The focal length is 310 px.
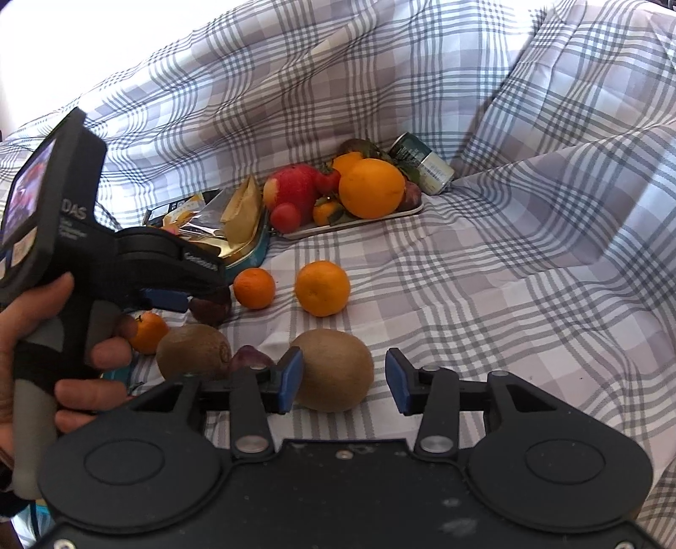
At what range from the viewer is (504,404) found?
6.7 centimetres

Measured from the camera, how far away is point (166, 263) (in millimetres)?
143

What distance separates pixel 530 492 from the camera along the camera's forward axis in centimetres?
3.8

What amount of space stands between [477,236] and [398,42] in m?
0.269

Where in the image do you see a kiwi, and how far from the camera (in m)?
(334, 370), 0.169 m

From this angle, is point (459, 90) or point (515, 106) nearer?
point (515, 106)

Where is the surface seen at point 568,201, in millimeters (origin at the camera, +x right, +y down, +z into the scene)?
(200, -69, 229)

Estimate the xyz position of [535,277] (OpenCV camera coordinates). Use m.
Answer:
(0.159, -0.001, 0.231)

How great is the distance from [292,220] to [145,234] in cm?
21.5

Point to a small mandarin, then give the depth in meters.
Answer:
(148, 332), 0.248 meters

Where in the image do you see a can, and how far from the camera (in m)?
(421, 163), 0.408 m

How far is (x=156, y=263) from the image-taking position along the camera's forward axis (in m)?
0.140

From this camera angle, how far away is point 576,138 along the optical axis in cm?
21.7

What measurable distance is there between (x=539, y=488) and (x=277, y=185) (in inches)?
14.28

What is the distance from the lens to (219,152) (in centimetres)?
44.2

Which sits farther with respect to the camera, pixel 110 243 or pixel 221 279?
pixel 221 279

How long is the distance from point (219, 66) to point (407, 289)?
40.7 centimetres

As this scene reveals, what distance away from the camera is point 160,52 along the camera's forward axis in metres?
0.307

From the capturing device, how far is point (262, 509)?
0.130 feet

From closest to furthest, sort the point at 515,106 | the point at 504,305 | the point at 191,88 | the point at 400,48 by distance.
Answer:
1. the point at 504,305
2. the point at 515,106
3. the point at 400,48
4. the point at 191,88
